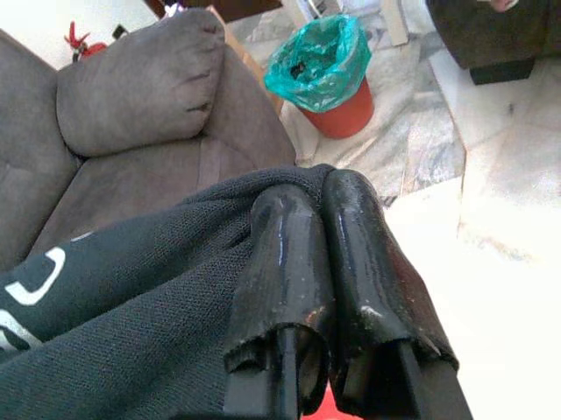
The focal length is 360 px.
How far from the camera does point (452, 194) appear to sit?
83.4 cm

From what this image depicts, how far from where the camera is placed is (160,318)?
0.303 feet

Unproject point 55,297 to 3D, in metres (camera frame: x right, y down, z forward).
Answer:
(-0.073, 0.030, 0.114)

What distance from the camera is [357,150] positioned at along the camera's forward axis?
1029 millimetres

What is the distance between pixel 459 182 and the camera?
83.8 cm

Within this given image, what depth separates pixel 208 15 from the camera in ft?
2.395

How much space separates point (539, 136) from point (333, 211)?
36.65 inches

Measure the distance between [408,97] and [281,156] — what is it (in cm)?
41.0

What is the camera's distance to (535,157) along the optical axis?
30.85 inches

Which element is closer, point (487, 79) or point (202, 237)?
point (202, 237)

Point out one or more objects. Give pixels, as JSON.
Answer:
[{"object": "green bag", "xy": [326, 71]}]

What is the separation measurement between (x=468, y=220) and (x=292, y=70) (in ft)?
2.034

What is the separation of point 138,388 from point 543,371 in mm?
756

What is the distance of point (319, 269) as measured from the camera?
2.45 inches

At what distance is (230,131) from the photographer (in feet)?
2.573

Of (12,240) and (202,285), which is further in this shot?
(12,240)

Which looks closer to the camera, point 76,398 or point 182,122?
point 76,398

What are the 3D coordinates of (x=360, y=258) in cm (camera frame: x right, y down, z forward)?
(1.4, 1.0, 6.3)
